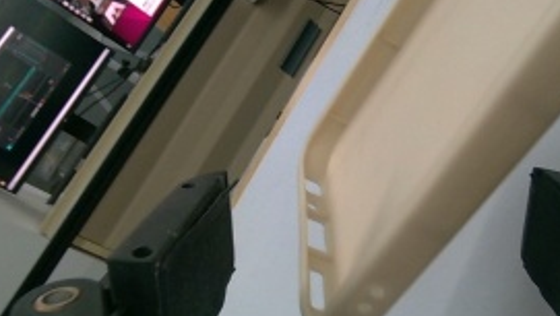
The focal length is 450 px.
Measured from the camera, pixel column 540, row 248 is 0.10 metres away.
Depth comparison of pixel column 129, row 168 and pixel column 44, row 191: the farther is pixel column 44, row 191.
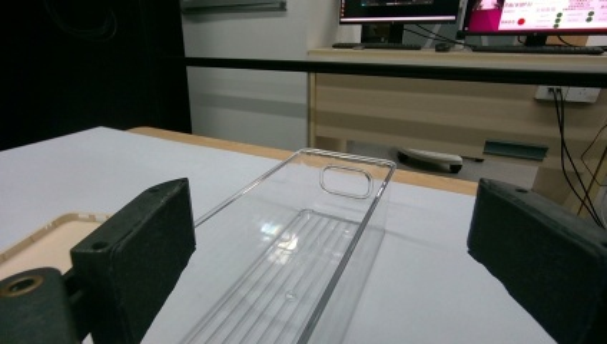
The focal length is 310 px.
Measured from the camera, pixel column 549, row 55 is 1.11 metres away.
Depth comparison of pixel column 424, row 146 and pixel column 272, row 197: the farther is pixel column 424, row 146.
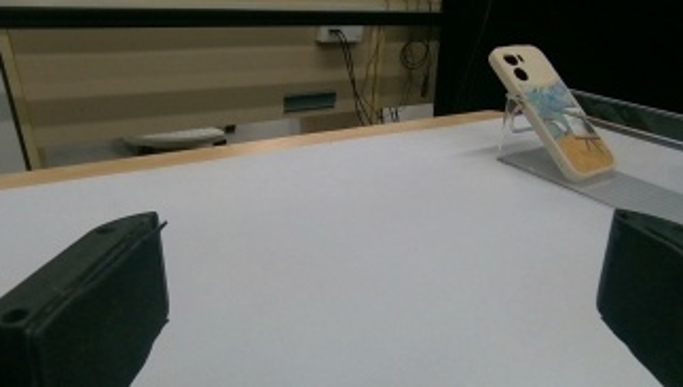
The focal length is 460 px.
Measured from the camera, pixel column 56, row 316 is 0.06 metres away.
Depth comparison of pixel column 189, row 201 and pixel column 497, row 311: the farther is pixel column 189, row 201.
